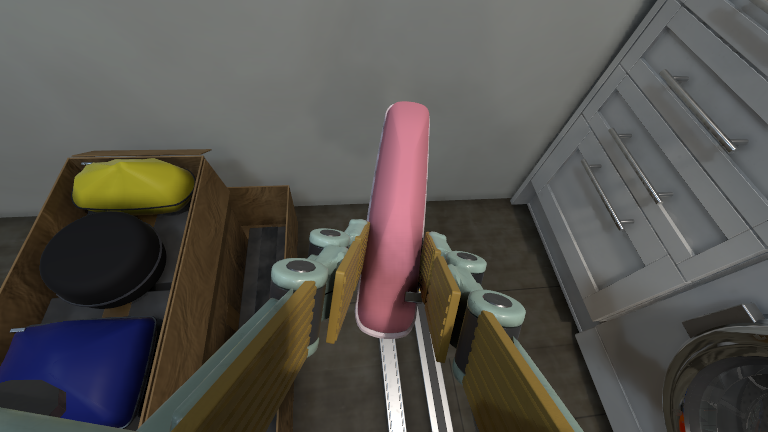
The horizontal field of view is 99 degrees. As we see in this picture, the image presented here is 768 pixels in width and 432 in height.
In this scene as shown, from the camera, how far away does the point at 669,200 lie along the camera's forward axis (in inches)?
26.10

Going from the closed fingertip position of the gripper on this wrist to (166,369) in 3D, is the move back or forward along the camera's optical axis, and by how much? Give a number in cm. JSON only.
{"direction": "forward", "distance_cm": 31.3}

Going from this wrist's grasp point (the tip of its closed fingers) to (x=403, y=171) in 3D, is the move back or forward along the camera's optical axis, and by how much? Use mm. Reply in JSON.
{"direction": "forward", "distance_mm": 24}

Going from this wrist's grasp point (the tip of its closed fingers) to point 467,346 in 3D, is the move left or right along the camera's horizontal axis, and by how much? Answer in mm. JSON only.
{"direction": "right", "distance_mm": 25}

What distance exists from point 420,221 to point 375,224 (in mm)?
30

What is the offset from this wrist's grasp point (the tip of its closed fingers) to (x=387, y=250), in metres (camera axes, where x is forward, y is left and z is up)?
(0.003, 0.004, 0.006)

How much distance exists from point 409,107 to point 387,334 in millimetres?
172

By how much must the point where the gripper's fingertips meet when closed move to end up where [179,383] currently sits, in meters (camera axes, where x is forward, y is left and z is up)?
(0.339, 0.339, -0.245)

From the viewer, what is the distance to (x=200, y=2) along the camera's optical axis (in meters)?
0.585

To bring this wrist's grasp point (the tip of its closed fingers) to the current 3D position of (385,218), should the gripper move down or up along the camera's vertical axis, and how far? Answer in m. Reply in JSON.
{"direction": "up", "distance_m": 0.026}

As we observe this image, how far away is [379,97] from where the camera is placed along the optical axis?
0.801 m

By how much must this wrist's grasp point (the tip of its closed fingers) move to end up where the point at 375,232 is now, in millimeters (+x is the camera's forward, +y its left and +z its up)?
(12, 11, 17)

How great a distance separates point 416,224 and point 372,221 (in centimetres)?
2.9

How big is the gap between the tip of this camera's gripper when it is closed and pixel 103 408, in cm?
52.9

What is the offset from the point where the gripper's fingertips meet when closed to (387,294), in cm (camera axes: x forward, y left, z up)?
(-0.4, 0.4, -1.9)

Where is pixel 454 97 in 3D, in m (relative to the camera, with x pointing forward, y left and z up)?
(0.826, -0.176, 0.296)

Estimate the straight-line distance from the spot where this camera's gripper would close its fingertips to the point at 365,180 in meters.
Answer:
0.886

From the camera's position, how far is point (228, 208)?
86.3 centimetres

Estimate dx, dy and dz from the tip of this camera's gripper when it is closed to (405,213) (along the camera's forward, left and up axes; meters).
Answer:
(0.010, -0.008, 0.029)

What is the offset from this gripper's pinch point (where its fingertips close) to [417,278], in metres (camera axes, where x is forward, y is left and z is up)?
(0.003, -0.015, -0.011)
